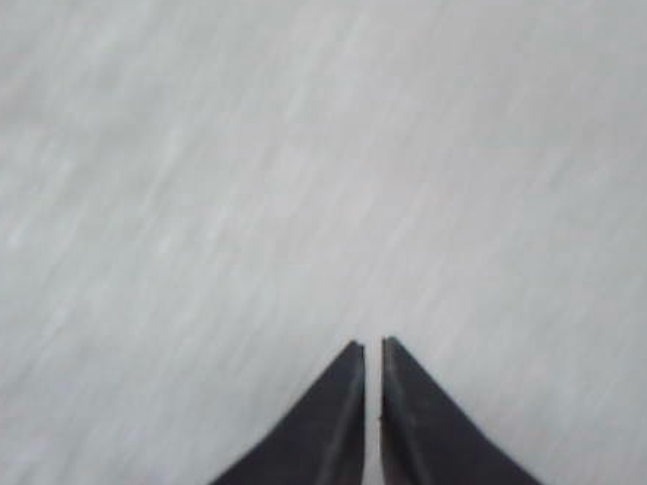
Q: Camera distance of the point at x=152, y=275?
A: 14.8 inches.
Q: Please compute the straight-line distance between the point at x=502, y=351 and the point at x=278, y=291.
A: 4.9 inches.
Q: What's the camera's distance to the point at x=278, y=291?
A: 14.5 inches.
